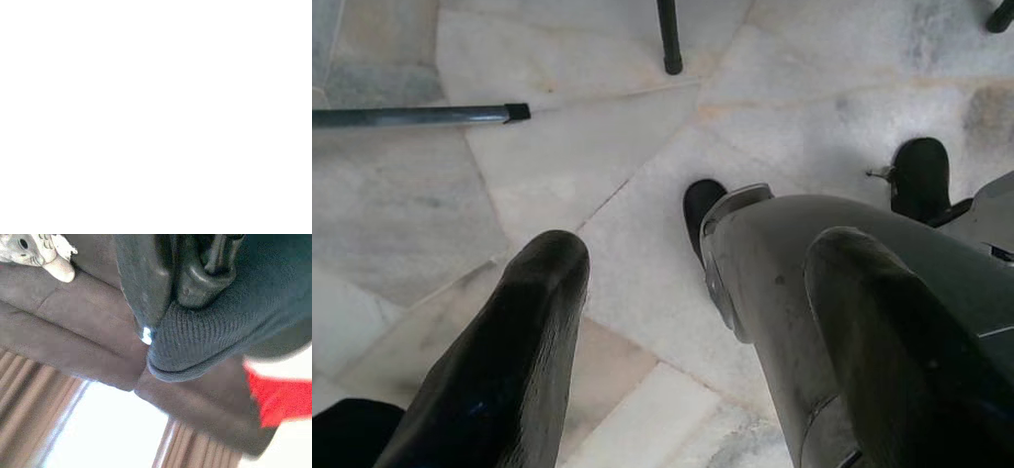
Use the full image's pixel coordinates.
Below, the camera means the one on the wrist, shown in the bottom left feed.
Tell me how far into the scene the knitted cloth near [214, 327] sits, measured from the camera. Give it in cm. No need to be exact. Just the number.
6
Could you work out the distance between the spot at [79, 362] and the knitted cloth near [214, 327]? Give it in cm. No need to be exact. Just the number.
88
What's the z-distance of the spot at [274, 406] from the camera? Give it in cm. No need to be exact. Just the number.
80
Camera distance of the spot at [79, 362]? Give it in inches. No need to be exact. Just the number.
34
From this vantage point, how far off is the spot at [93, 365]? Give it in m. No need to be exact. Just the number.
0.86
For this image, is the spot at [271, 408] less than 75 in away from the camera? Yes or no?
Yes
